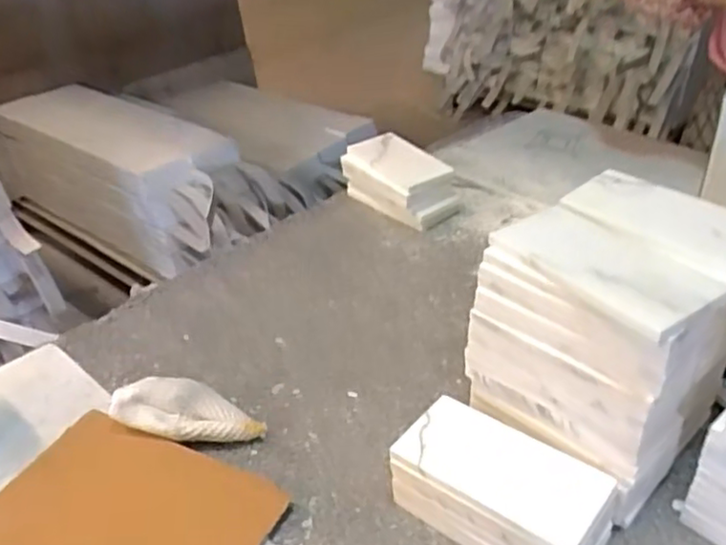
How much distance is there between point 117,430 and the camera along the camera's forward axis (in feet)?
1.951

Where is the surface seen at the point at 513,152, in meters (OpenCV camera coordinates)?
(0.237, -0.189, 1.096)

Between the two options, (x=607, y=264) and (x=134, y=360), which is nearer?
(x=607, y=264)

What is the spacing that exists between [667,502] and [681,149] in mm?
739

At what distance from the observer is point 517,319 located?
0.524 m

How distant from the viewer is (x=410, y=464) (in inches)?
20.67

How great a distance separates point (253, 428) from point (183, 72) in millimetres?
2438

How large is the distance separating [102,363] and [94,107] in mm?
1927

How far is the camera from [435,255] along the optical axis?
2.871 ft

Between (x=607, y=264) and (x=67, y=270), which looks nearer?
(x=607, y=264)

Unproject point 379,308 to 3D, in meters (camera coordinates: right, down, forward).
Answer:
(0.019, 0.041, 0.790)

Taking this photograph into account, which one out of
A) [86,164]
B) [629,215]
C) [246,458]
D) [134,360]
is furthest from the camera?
[86,164]

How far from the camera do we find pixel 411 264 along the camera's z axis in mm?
855

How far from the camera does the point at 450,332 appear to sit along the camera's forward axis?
2.426ft

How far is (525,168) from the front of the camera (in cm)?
107.3

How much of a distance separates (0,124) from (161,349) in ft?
6.063

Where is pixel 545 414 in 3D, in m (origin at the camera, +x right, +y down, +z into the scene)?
(0.143, 0.111, 0.544)

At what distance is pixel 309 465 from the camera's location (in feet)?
1.940

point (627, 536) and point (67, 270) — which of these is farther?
point (67, 270)

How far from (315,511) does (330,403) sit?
0.122 metres

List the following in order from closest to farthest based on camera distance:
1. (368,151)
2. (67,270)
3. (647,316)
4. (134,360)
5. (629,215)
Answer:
(647,316), (629,215), (134,360), (368,151), (67,270)

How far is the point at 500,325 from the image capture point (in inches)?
21.03

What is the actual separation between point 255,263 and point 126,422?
315mm
